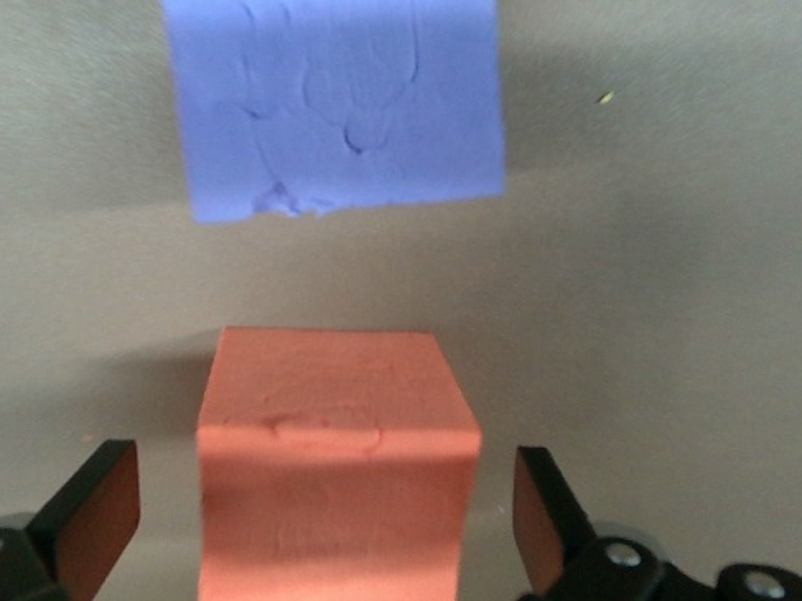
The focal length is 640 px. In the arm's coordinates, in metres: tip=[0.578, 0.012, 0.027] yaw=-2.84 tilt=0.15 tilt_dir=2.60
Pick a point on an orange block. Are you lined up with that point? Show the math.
Orange block: at (330, 475)
Where the gripper would land: (327, 482)
Offset right in the picture: about 0.000 m
Offset up in the picture: about 0.017 m
Picture right, in the arm's axes = (cos(yaw), sin(yaw)) = (cos(-2.84), sin(-2.84)) = (-0.955, -0.297)
Picture up, in the arm's axes = (-sin(yaw), cos(yaw)) = (0.297, -0.955)
Move = offset right * picture right + offset up * picture up = 0.000 * (-0.955, -0.297) + 0.017 * (0.297, -0.955) = (0.005, -0.016) m
New position = tip + move = (0.578, 0.012) + (0.005, -0.016) = (0.583, -0.004) m
Distance to move = sqrt(0.005^2 + (-0.016)^2) = 0.017 m
Lined up (within 0.02 m)? 0.017 < 0.02, so yes
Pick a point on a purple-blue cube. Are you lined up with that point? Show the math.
Purple-blue cube: at (330, 45)
Where the gripper would land: (327, 482)
Offset right in the picture: about 0.003 m
Offset up in the picture: about 0.106 m
Picture right, in the arm's axes = (cos(yaw), sin(yaw)) = (cos(-2.84), sin(-2.84)) = (-0.955, -0.297)
Picture up, in the arm's axes = (-sin(yaw), cos(yaw)) = (0.297, -0.955)
Move = offset right * picture right + offset up * picture up = 0.003 * (-0.955, -0.297) + 0.106 * (0.297, -0.955) = (0.029, -0.102) m
New position = tip + move = (0.578, 0.012) + (0.029, -0.102) = (0.607, -0.090) m
Distance to move = sqrt(0.029^2 + (-0.102)^2) = 0.106 m
Lined up (within 0.02 m)? 0.106 >= 0.02, so no
